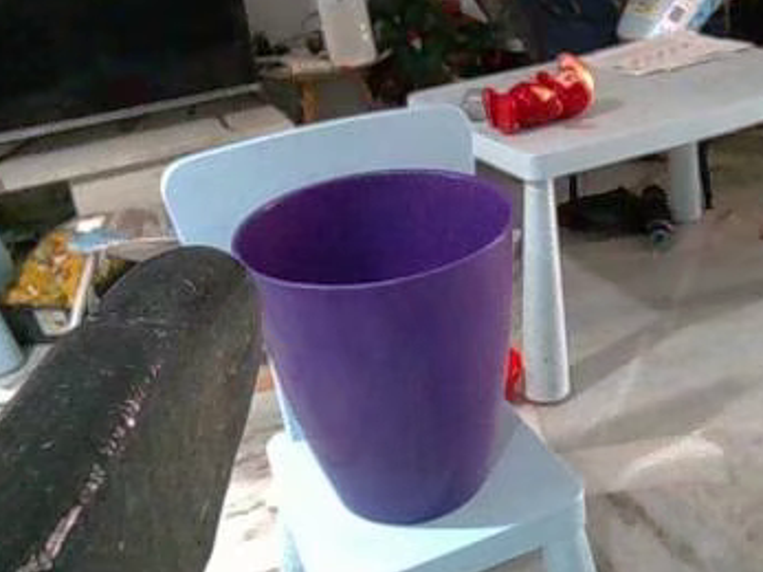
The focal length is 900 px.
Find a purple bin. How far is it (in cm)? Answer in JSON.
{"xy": [385, 394], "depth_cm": 81.4}
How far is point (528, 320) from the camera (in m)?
1.478
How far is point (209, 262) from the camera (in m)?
0.097
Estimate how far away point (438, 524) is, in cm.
89.3
